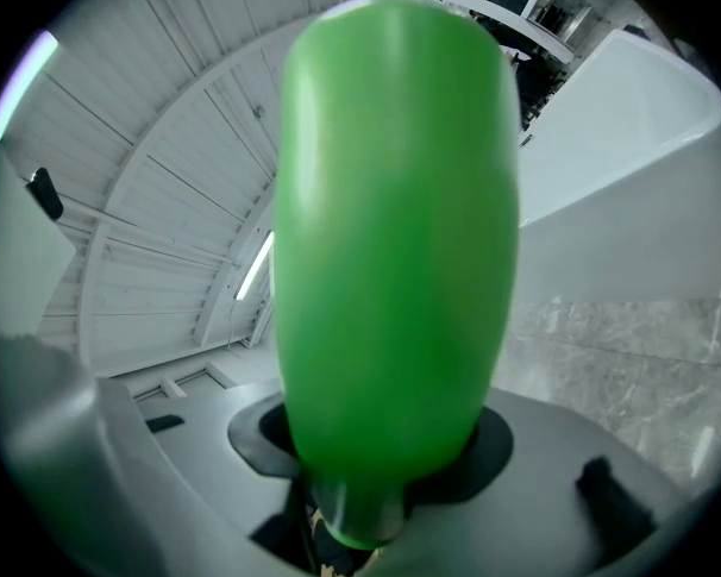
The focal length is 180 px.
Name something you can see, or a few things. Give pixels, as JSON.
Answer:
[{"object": "bottle", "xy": [396, 240]}]

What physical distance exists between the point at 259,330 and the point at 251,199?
8.453 ft

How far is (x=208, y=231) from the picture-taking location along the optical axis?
1.797 m

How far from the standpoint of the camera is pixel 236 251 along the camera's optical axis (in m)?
2.265

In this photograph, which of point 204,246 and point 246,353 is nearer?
point 204,246

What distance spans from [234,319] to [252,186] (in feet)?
8.119

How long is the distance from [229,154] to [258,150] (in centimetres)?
45.5

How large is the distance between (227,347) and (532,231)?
4242 millimetres

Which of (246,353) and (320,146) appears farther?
(246,353)

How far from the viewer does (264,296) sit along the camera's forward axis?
11.787ft

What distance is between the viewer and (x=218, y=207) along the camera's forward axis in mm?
1756

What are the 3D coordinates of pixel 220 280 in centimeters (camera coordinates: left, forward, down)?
(202.1, 224.3, -10.5)

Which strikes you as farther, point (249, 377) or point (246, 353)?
point (246, 353)

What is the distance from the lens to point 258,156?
1838 mm

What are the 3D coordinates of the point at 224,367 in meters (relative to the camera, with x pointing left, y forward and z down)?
(2.255, 2.467, 1.310)

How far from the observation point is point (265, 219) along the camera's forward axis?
106.72 inches

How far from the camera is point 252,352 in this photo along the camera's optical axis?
3.336 metres

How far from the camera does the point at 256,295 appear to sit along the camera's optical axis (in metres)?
3.549
